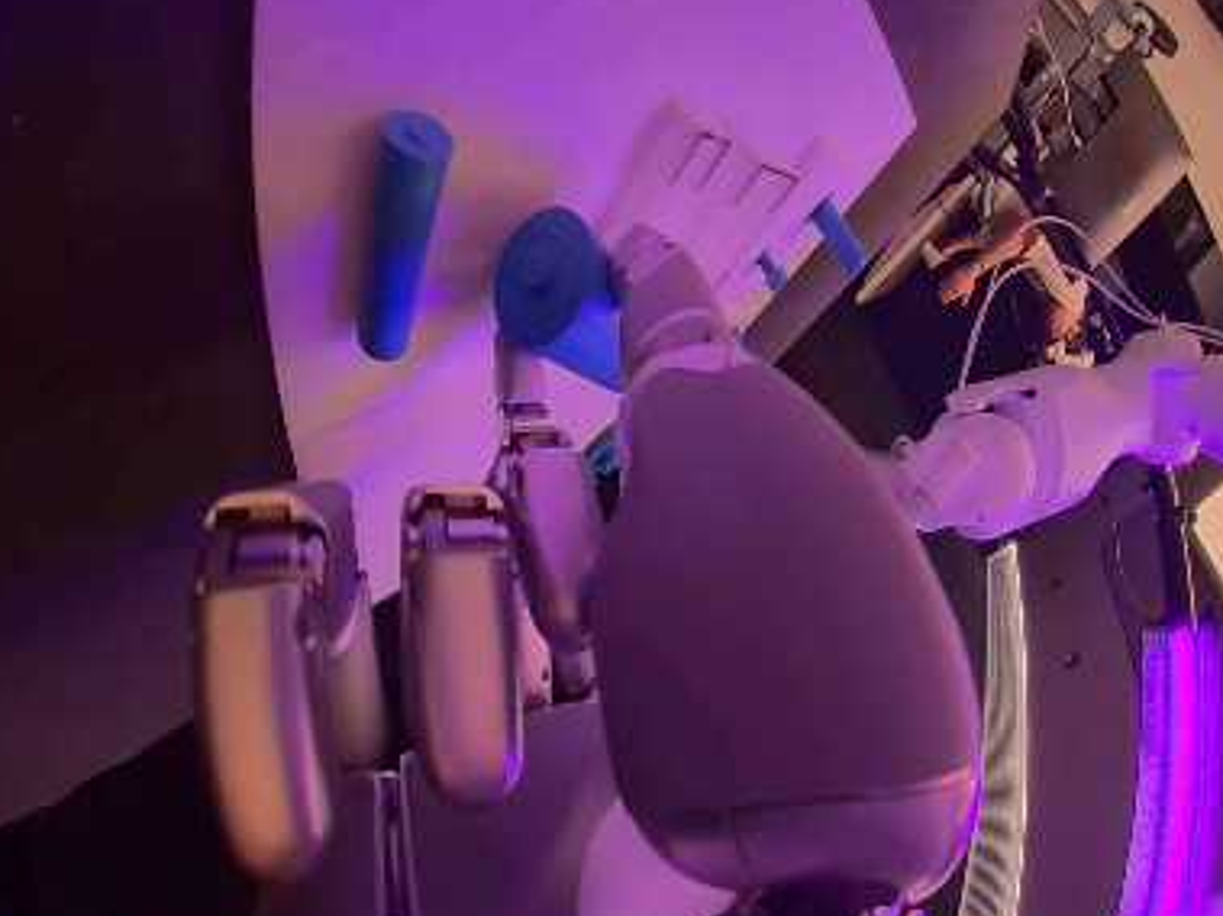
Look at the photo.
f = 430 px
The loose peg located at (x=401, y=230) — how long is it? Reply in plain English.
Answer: The estimated length of the loose peg located at (x=401, y=230) is 4.8 cm.
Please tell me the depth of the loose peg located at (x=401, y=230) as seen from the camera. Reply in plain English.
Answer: Along the camera's viewing axis, the loose peg located at (x=401, y=230) is 7.6 cm out.
